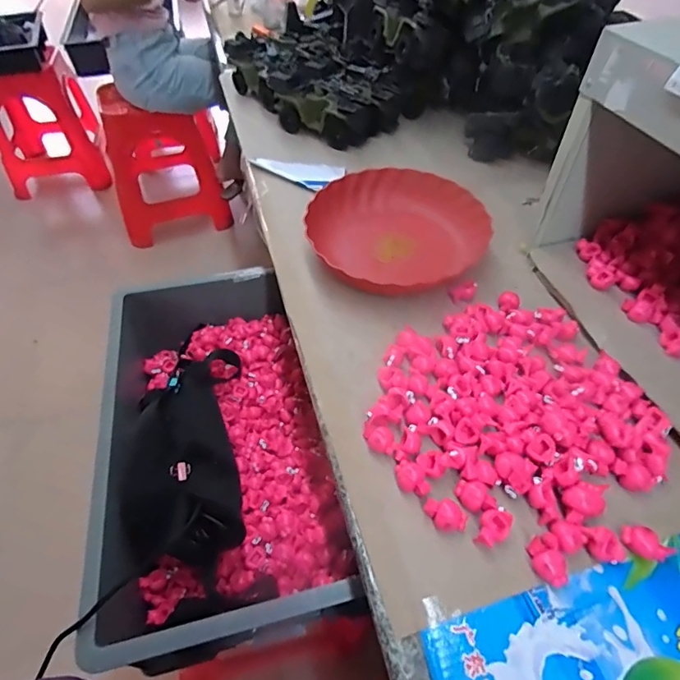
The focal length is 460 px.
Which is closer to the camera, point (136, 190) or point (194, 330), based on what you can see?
point (194, 330)

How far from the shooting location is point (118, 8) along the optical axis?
4.421 feet

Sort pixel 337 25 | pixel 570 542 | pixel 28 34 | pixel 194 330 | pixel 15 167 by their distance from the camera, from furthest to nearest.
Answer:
pixel 15 167, pixel 28 34, pixel 337 25, pixel 194 330, pixel 570 542

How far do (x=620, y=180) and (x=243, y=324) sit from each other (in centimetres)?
62.3

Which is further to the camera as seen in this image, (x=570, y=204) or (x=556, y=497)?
(x=570, y=204)

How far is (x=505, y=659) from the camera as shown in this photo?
347mm

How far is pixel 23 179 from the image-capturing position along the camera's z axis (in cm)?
200.4

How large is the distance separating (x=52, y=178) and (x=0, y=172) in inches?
10.57

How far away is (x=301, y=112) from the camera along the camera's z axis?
2.768 ft

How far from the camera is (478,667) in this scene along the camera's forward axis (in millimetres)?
345

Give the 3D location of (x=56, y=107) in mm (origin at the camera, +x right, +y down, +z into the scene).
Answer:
(-1192, -978, 1932)

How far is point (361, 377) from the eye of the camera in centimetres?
52.3

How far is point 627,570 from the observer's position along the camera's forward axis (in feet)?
1.27

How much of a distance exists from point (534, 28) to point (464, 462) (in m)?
0.74

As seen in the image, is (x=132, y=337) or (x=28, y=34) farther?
(x=28, y=34)

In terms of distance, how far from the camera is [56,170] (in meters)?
2.05

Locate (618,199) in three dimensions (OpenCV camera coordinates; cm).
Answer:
(41.5, -20.9, 68.4)

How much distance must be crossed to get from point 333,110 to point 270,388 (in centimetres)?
49.7

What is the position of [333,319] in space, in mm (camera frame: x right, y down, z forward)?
(-8, -25, 570)

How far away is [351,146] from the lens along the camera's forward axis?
0.85 m

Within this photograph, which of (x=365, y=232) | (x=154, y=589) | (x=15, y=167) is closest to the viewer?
(x=154, y=589)

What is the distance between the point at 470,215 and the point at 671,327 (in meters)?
0.28

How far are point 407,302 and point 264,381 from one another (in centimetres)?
27.3
